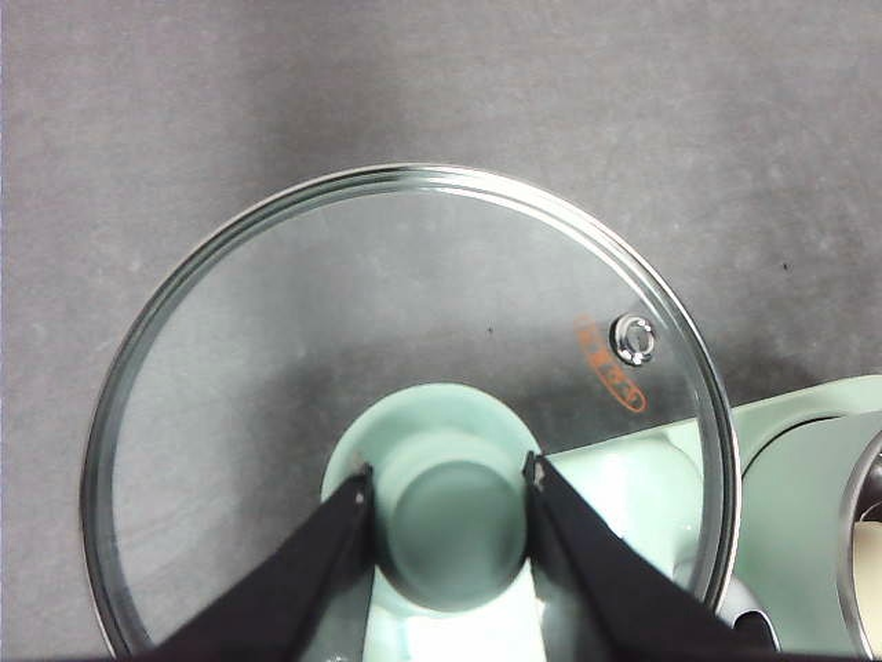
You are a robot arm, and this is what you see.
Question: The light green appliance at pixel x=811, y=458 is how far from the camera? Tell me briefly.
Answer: I'd say 311 mm.

